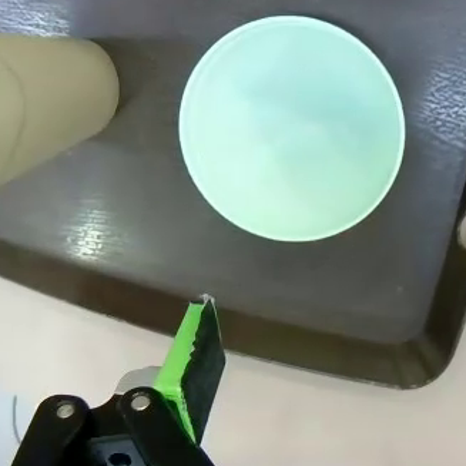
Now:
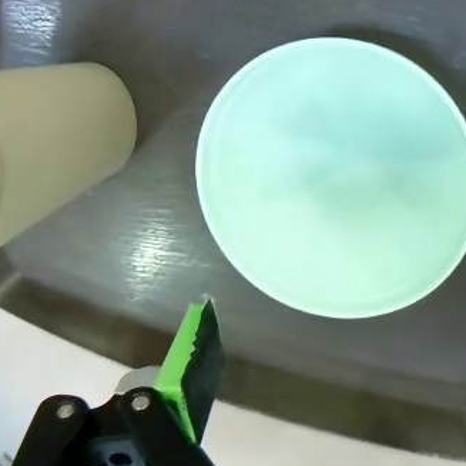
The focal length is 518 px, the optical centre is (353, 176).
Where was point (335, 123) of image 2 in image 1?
[290, 88]
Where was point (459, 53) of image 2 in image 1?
[388, 37]
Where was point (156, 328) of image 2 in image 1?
[125, 279]
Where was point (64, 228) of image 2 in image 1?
[43, 188]
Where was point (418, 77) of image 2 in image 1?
[357, 47]
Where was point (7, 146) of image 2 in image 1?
[31, 88]
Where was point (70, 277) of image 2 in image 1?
[44, 234]
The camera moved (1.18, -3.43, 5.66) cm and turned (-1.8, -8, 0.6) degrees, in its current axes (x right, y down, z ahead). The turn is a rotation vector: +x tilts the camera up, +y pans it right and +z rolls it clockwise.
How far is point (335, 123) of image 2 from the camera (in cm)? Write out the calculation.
Match in image 1: (290, 88)
Lens distortion: small
Without the rotation = (290, 88) rotated by (1.8, 8, -0.6) degrees = (361, 72)
Shift in y = 72 − 123 = -51 px
Pixels from centre = 72 − 176 = -104 px
Depth = (focal length × move down − pixels from centre × move ahead) ÷ shift = (518 × (-3.43) − (-104) × 5.66) ÷ (-51) = (-1776.74 − (-588.64)) ÷ (-51) = -1188.1 ÷ (-51) = 23.3 cm
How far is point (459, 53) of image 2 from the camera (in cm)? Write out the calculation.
Match in image 1: (388, 37)
Lens distortion: small
Without the rotation = (388, 37) rotated by (1.8, 8, -0.6) degrees = (461, 16)
Shift in y = 16 − 53 = -37 px
Pixels from centre = 16 − 176 = -160 px
Depth = (focal length × move down − pixels from centre × move ahead) ÷ shift = (518 × (-3.43) − (-160) × 5.66) ÷ (-37) = (-1776.74 − (-905.6)) ÷ (-37) = -871.14 ÷ (-37) = 23.5 cm
